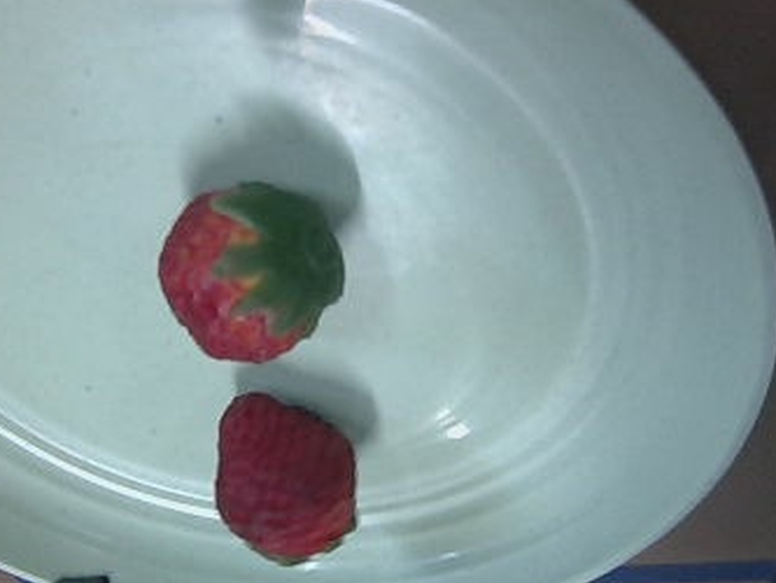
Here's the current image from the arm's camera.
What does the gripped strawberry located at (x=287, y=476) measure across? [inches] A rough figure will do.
1 inch
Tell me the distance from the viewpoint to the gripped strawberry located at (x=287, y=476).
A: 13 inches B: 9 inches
B: 9 inches
